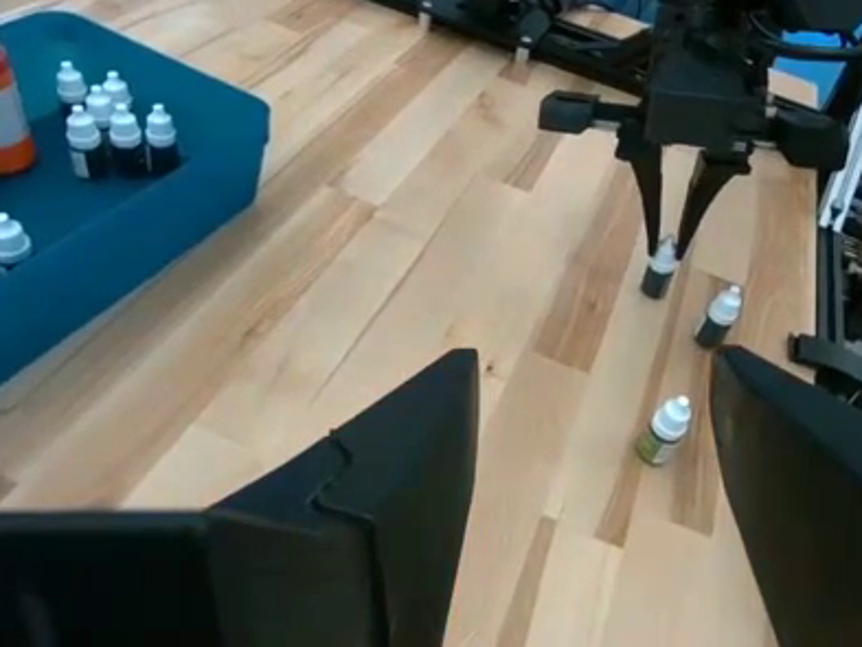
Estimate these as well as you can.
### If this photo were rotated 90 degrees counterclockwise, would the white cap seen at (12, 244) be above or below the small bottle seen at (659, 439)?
below

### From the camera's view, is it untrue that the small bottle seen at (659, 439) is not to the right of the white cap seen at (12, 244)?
yes

